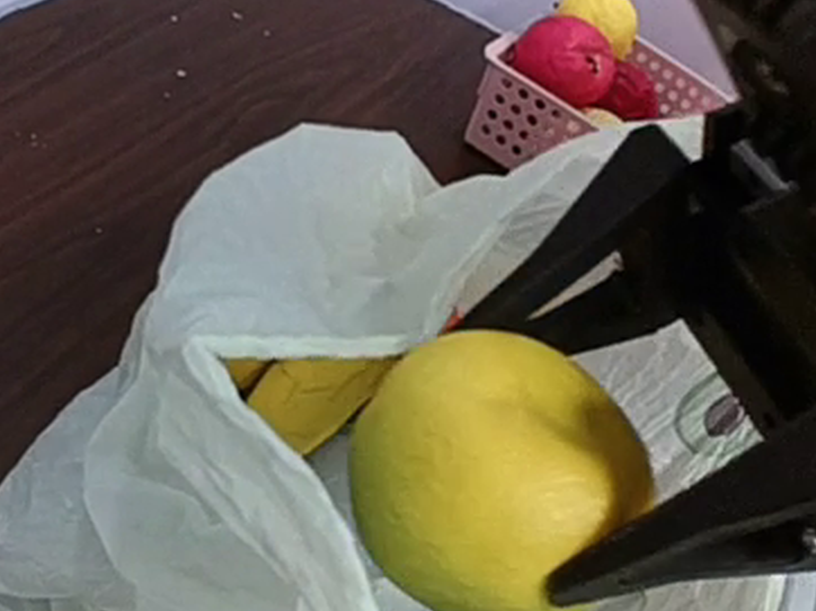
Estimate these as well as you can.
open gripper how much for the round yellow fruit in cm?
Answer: 6 centimetres
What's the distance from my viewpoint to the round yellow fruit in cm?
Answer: 15 centimetres
